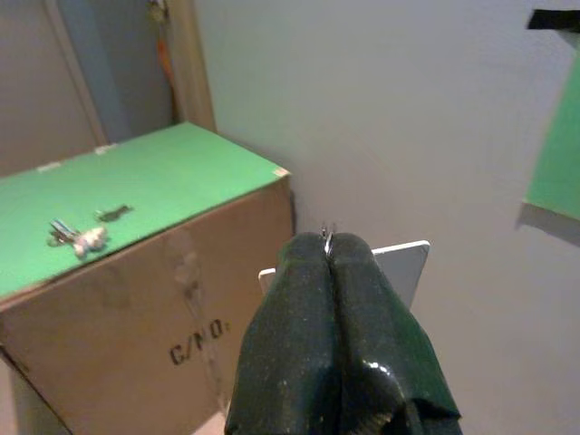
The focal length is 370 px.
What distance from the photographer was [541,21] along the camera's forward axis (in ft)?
1.049

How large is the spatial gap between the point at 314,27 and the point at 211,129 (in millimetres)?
522

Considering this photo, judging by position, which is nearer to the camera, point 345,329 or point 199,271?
point 345,329

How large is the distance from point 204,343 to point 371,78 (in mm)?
524

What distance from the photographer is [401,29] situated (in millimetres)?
424

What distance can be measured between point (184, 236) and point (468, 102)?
0.420 metres

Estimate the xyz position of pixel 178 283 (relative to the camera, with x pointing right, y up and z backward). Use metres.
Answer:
(-0.180, -0.104, -0.581)

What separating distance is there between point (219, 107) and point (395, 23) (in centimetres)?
48.0

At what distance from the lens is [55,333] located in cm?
48.8

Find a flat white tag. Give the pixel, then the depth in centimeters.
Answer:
(399,266), 11.3 centimeters

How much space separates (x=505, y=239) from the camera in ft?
1.436

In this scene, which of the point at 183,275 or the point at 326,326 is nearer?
the point at 326,326

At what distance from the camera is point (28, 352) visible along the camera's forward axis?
47.5 cm

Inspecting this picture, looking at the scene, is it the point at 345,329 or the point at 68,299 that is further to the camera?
the point at 68,299

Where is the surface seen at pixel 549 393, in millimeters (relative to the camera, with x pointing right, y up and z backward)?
(343, -234, -486)

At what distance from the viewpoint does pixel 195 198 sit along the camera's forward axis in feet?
1.983

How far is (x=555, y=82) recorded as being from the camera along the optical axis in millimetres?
331

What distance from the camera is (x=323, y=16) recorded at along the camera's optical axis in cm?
50.0

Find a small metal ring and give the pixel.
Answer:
(328, 238)
